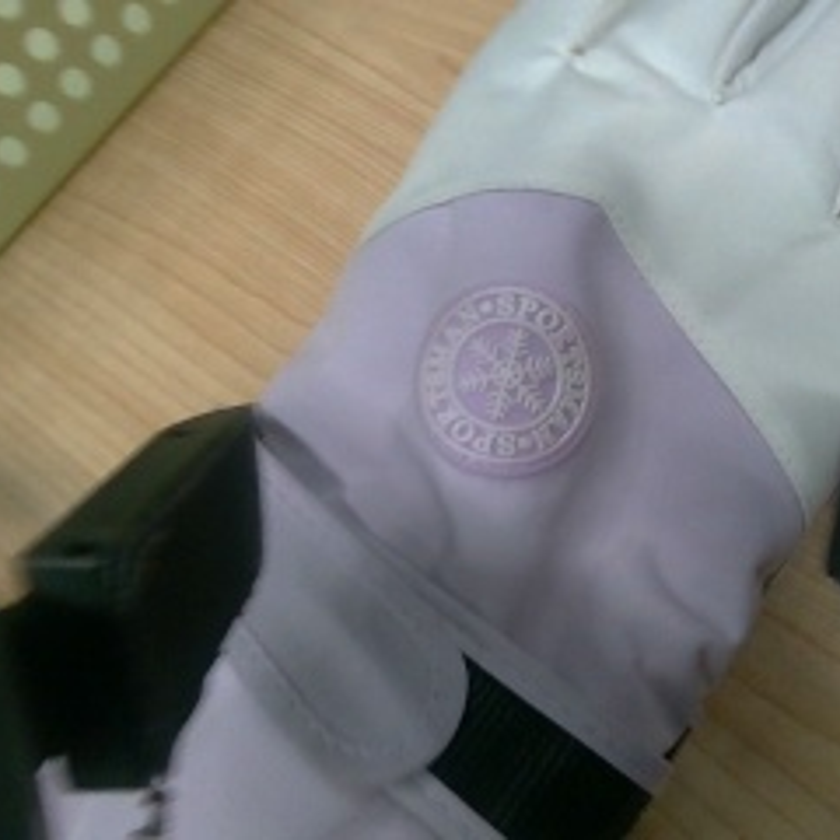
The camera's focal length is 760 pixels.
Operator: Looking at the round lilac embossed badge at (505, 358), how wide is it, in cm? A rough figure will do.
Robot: 3cm
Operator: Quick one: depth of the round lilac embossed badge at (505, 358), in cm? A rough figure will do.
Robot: 12cm
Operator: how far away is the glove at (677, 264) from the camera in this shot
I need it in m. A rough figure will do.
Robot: 0.12m
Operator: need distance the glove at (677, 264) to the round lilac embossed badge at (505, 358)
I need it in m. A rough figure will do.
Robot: 0.03m
